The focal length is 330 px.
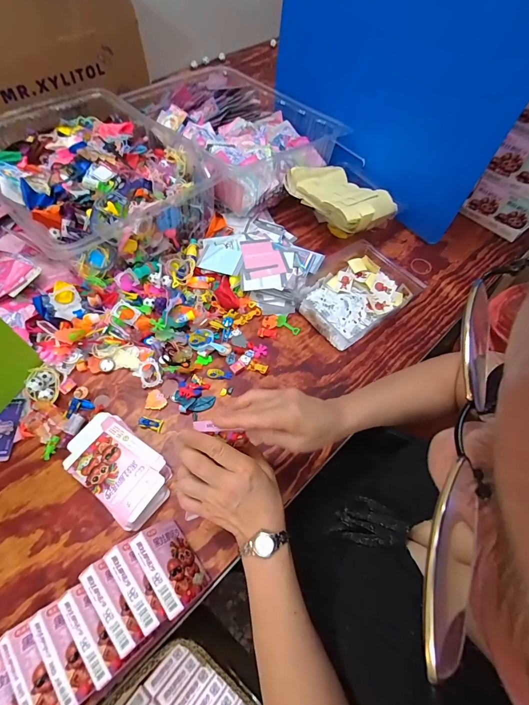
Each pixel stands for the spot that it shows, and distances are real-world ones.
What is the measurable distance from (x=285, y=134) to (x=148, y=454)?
781 mm

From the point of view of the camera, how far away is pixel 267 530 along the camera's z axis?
34.8 cm

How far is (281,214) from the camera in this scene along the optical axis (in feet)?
2.551

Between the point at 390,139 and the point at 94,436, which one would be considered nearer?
the point at 94,436

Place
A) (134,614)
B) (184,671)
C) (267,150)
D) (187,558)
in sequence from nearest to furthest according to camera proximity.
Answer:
(134,614), (187,558), (184,671), (267,150)

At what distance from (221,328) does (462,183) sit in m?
0.548

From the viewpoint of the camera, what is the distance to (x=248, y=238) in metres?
0.705

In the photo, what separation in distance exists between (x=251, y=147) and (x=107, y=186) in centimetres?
33.0

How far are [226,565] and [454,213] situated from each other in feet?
2.556

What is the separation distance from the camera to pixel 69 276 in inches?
25.45

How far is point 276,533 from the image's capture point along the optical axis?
1.146 feet

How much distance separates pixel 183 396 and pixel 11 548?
0.283 meters

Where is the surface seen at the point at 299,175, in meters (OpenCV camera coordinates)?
(0.074, -0.370, 0.700)

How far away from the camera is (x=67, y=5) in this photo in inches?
28.02

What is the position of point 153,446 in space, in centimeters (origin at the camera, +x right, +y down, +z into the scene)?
(-16.4, 13.9, 49.6)

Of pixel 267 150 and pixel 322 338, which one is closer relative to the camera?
pixel 322 338

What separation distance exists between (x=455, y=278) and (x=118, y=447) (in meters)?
0.701

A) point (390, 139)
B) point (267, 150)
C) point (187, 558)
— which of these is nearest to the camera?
point (187, 558)

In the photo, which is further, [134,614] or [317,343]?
[317,343]

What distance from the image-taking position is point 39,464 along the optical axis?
0.476m

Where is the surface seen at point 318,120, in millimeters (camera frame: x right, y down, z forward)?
(125, -539, 777)

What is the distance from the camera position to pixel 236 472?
35.0 centimetres

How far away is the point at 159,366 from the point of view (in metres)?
0.548
